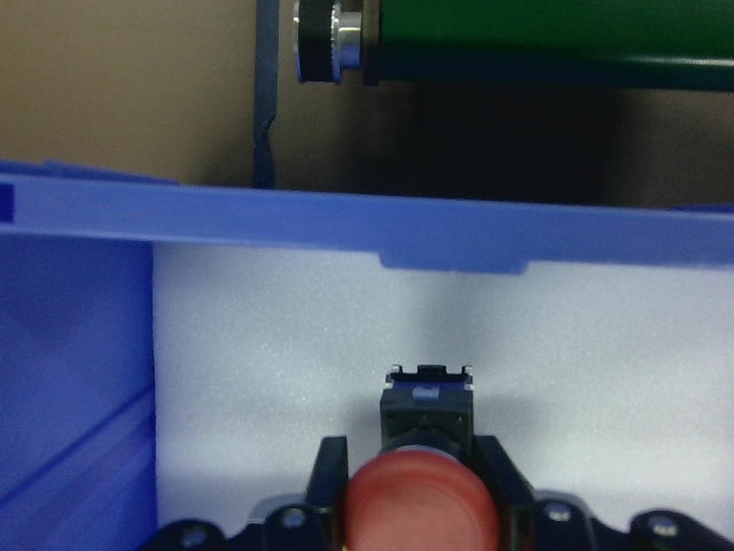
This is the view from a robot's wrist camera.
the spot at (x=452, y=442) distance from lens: 0.15 m
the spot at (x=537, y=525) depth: 0.11 m
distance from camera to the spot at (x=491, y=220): 0.11 m
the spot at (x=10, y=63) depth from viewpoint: 0.24 m
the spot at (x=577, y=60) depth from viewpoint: 0.17 m
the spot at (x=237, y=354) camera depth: 0.23 m
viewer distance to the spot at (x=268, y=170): 0.24 m
